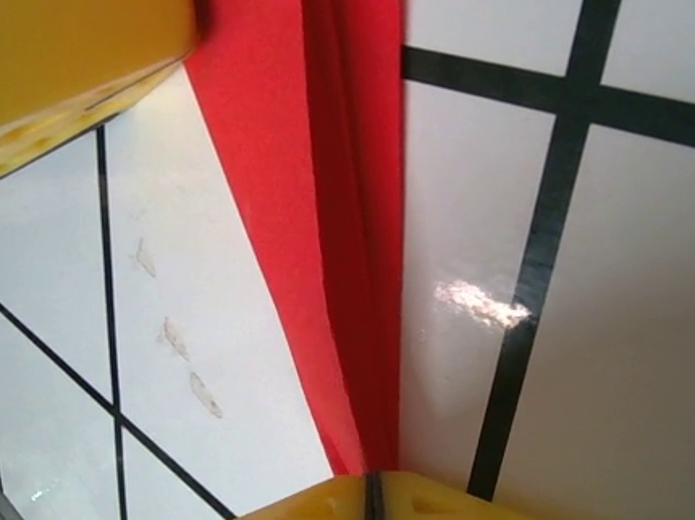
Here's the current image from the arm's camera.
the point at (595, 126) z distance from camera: 0.07 m
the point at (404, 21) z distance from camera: 0.08 m
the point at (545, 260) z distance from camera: 0.07 m
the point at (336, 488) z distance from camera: 0.08 m
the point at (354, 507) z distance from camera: 0.08 m
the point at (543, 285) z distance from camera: 0.07 m
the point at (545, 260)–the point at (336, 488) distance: 0.04 m
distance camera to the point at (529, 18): 0.07 m
